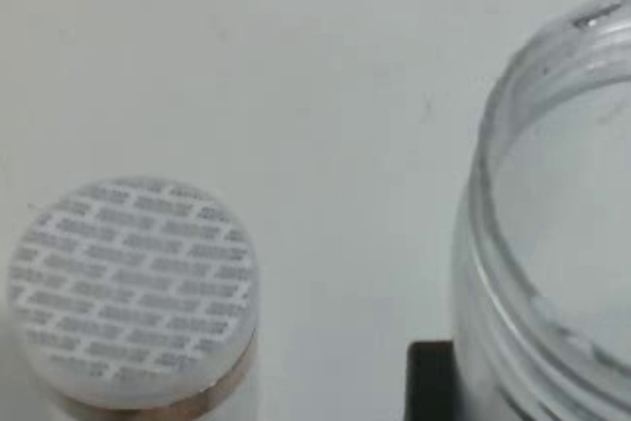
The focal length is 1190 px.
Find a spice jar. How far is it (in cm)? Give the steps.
Location: (132, 276)
Opposite edges: (22, 344), (254, 344)
Apparent span = 254 − 22 = 232 px
True span ≈ 5.9 cm
Depth = focal length × true span / apparent span = 1190 × 5.9 / 232 = 30.3 cm
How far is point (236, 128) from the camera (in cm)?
48.8
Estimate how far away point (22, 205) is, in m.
0.457
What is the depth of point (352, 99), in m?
0.503
